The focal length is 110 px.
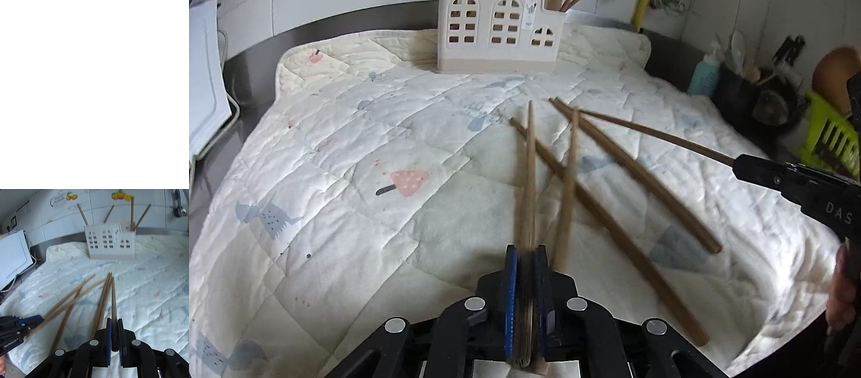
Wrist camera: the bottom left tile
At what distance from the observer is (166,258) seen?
0.359 metres

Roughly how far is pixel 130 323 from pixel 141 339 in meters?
0.034

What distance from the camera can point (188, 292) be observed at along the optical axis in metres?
0.188

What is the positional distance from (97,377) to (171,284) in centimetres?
25.7

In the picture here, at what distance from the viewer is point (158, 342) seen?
0.412 feet

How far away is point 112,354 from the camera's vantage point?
132mm

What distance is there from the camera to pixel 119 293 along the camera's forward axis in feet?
0.794

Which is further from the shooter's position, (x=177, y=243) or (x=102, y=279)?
(x=177, y=243)

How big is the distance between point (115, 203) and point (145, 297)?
426mm

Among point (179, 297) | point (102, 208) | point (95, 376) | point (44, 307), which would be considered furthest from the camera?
point (102, 208)

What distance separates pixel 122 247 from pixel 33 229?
0.607 m

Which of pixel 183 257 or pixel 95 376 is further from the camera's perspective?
pixel 183 257

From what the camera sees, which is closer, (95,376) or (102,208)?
(95,376)

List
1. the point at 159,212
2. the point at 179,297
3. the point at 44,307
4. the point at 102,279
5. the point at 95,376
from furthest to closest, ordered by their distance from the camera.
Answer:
1. the point at 159,212
2. the point at 102,279
3. the point at 44,307
4. the point at 179,297
5. the point at 95,376

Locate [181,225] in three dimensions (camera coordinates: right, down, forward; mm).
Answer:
(365, -274, 330)

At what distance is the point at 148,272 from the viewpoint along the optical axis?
29.3 centimetres

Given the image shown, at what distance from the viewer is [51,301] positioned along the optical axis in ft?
0.882

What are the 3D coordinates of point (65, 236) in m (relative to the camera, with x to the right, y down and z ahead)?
(-0.162, -0.249, 0.543)

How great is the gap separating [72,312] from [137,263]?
265 mm

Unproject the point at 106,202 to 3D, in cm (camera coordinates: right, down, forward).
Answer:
(3.6, -36.7, 40.0)

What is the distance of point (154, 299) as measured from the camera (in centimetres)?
19.9

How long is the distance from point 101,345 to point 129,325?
108 mm

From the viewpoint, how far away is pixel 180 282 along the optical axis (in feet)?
0.735
